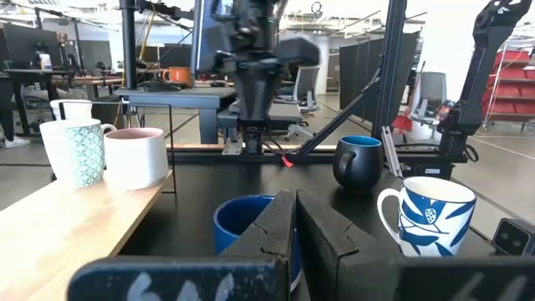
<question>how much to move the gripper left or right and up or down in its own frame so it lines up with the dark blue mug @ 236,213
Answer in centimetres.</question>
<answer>Left by 5.3 cm, down by 13.7 cm.</answer>
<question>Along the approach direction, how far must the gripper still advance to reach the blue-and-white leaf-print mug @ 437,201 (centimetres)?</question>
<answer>17.9 cm.</answer>
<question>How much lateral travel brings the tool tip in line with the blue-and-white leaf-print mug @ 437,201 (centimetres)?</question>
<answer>Right by 18.5 cm.</answer>
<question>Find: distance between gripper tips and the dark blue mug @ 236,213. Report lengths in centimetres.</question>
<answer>25.2 cm.</answer>
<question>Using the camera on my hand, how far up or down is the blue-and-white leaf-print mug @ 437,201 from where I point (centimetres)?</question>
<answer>Down by 10.4 cm.</answer>
